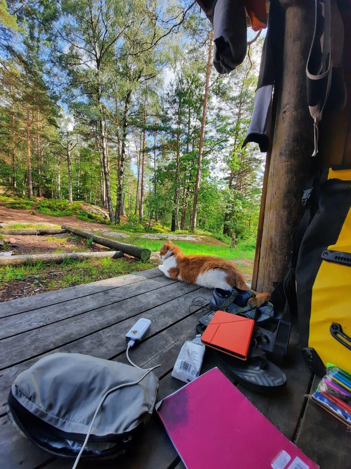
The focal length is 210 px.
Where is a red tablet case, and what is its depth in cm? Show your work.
Position in the image: (229, 334)
Edge pixels: (206, 327), (250, 340)
Apparent size = sqrt((250 - 206)^2 + (340 - 327)^2) = 46 px
Actual size ≈ 11.4 cm
Depth = focal length * actual size / apparent size = 210 * 11.4 / 46 = 52.0 cm
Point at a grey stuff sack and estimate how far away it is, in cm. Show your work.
Position in the image: (76, 402)
Edge pixels: (7, 404), (153, 405)
Apparent size = sqrt((153 - 7)^2 + (405 - 404)^2) = 146 px
Actual size ≈ 24.4 cm
Depth = focal length * actual size / apparent size = 210 * 24.4 / 146 = 35.1 cm
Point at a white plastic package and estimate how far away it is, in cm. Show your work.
Position in the image: (189, 361)
Edge pixels: (181, 380), (199, 334)
Apparent size = sqrt((199 - 181)^2 + (380 - 334)^2) = 49 px
Actual size ≈ 11.1 cm
Depth = focal length * actual size / apparent size = 210 * 11.1 / 49 = 47.6 cm
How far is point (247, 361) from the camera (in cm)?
47.5
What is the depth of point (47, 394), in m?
0.353
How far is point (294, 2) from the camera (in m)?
0.703
